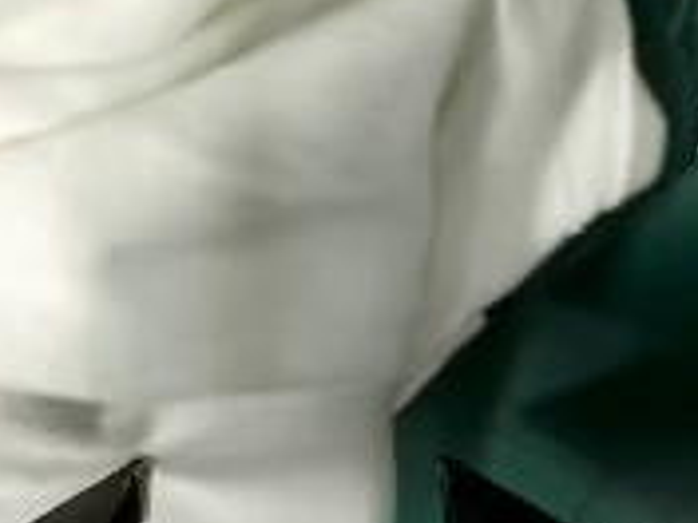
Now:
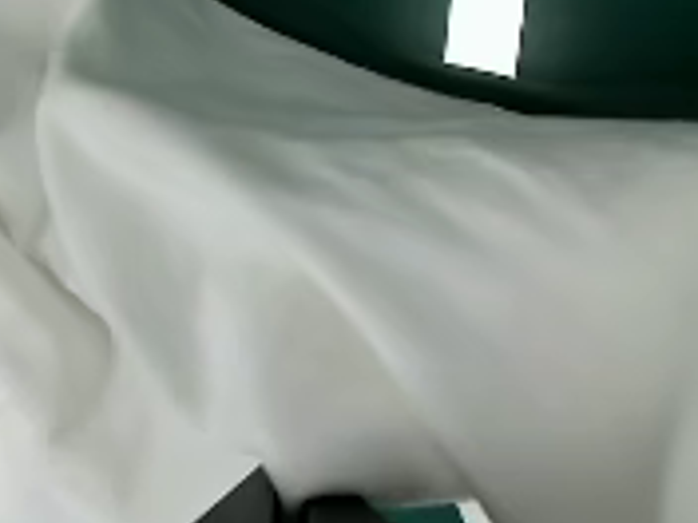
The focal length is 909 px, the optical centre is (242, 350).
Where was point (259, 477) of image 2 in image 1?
on the gripper
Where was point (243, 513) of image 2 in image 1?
on the gripper
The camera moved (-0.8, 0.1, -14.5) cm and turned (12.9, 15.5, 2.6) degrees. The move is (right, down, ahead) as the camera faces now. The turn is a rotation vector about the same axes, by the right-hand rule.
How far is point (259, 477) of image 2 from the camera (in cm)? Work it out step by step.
Match in image 1: it moves with the camera, so can't triangulate
Estimated depth ≈ 15.4 cm
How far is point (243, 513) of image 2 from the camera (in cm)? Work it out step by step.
Match in image 1: it moves with the camera, so can't triangulate
Estimated depth ≈ 14.0 cm
